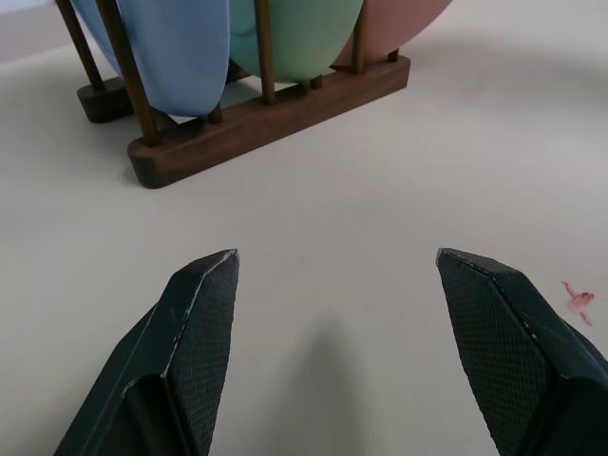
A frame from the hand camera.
pixel 590,306 camera depth (cm) = 14.3
pixel 377,404 z-depth (cm) = 11.4
pixel 551,415 range from camera (cm) = 6.0
distance between pixel 474,302 and pixel 78,120 (cm) = 29.2
pixel 474,302 or pixel 177,47 farther away = pixel 177,47
depth to pixel 78,120 (cm) = 26.9
measured depth of pixel 165,41 (cm) = 16.6
spatial distance pixel 165,41 to pixel 551,415 (cm) = 18.7
